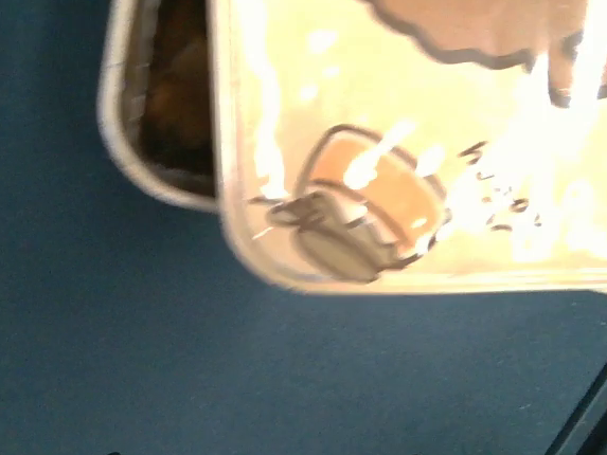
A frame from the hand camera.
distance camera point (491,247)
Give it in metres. 0.099 metres
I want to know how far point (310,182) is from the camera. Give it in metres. 0.090 metres
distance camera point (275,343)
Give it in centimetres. 17.3 centimetres
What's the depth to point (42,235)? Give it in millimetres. 150 millimetres
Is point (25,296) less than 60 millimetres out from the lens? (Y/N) N
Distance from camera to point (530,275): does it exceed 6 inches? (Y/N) N
